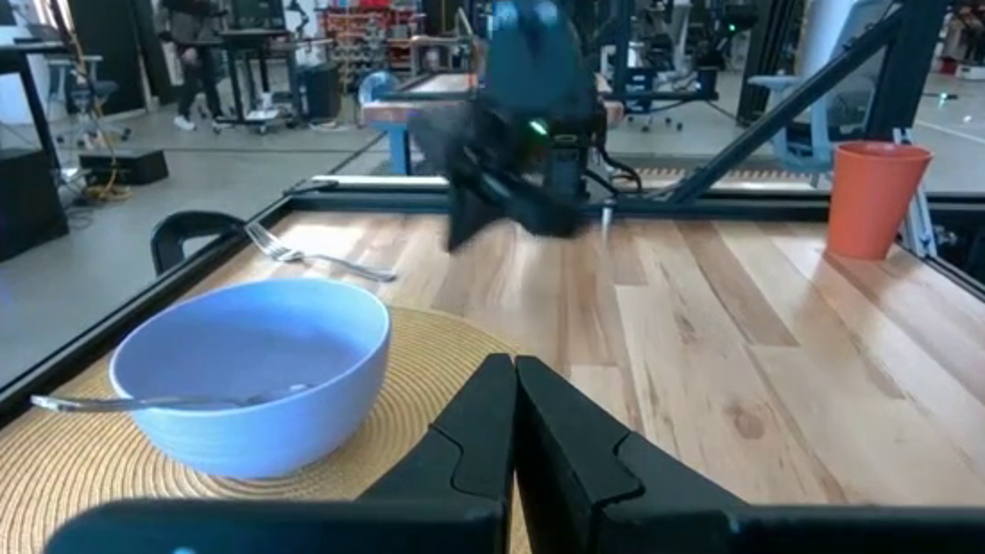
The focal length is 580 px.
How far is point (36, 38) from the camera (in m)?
3.648
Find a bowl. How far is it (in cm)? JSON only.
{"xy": [267, 336], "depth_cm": 41.4}
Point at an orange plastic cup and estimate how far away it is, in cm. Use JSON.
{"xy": [880, 167], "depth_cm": 59.4}
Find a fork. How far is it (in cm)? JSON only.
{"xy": [274, 248], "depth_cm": 71.5}
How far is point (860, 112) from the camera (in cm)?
70.5
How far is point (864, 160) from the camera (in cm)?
60.2
